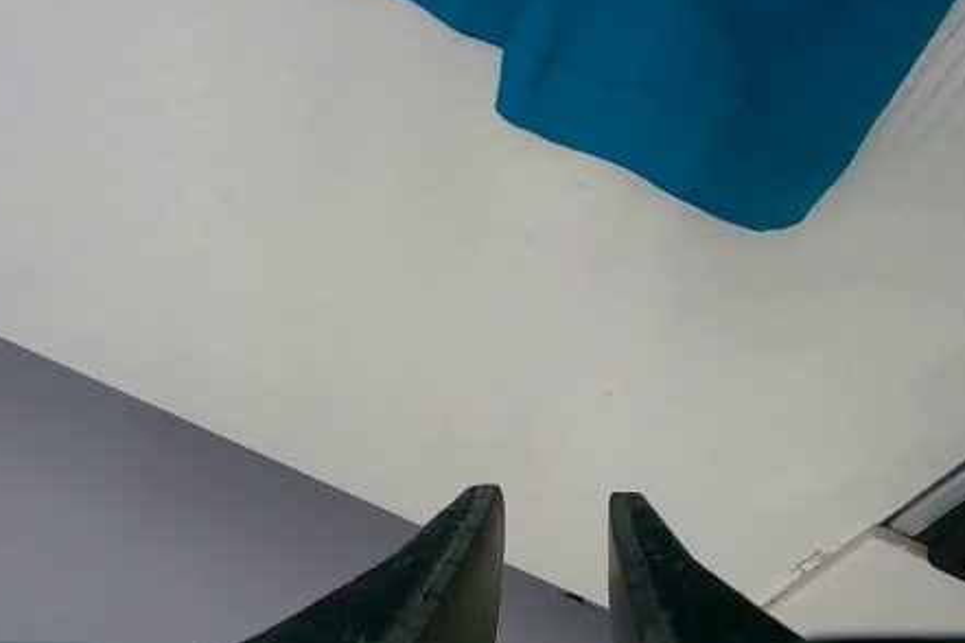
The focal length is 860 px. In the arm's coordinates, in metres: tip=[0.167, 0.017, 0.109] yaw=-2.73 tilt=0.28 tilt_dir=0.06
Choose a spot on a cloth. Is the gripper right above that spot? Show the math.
Cloth: at (710, 33)
Spot straight below the gripper: (667, 206)
Offset right in the picture ≈ 0.008 m
Offset up in the picture ≈ 0.048 m
Picture right, in the arm's axes = (cos(yaw), sin(yaw)) = (cos(-2.73), sin(-2.73)) = (-0.916, -0.400)
Picture up, in the arm's axes = (-sin(yaw), cos(yaw)) = (0.400, -0.916)
Move = offset right × picture right + offset up × picture up = 0.008 × (-0.916, -0.400) + 0.048 × (0.400, -0.916) = (0.012, -0.047) m
Goal = tip + move = (0.167, 0.017) + (0.012, -0.047) = (0.179, -0.030) m
Length of the move = √(0.012² + (-0.047)²) = 0.049 m
Lined up (within 0.02 m)? 0.049 ≥ 0.02, so no
